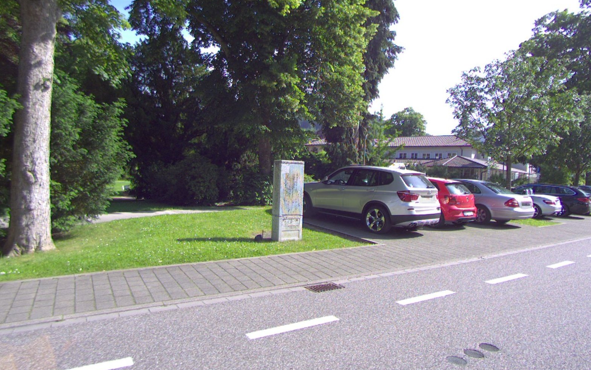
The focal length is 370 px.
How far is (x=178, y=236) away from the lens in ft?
24.5

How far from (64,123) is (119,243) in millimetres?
2609

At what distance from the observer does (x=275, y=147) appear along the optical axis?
64.1ft

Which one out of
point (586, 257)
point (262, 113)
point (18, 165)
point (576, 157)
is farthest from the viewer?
point (576, 157)

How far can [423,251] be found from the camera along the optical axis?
7.59 meters

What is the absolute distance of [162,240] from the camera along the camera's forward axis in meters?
7.18

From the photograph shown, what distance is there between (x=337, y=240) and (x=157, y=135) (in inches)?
830

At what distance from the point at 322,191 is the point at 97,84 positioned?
58.7ft

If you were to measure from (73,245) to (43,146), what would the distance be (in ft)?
6.18

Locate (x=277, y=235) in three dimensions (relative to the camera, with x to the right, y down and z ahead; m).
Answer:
(-0.38, 1.01, 7.73)

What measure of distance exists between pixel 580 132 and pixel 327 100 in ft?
53.7

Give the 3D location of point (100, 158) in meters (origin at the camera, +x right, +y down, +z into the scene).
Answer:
(-4.52, -0.59, 8.40)

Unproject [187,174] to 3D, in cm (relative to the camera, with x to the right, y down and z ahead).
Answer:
(-543, -50, 1830)

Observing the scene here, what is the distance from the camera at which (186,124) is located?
27.6 metres

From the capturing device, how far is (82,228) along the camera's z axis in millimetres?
9092

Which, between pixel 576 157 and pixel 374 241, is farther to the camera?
pixel 576 157

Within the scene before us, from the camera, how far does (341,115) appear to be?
60.2ft

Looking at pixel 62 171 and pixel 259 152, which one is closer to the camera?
pixel 62 171

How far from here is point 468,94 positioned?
15.4 metres

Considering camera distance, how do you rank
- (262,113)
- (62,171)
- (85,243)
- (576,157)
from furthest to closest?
(576,157) → (262,113) → (62,171) → (85,243)

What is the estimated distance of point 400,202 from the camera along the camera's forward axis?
9066 mm

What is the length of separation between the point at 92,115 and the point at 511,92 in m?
13.7
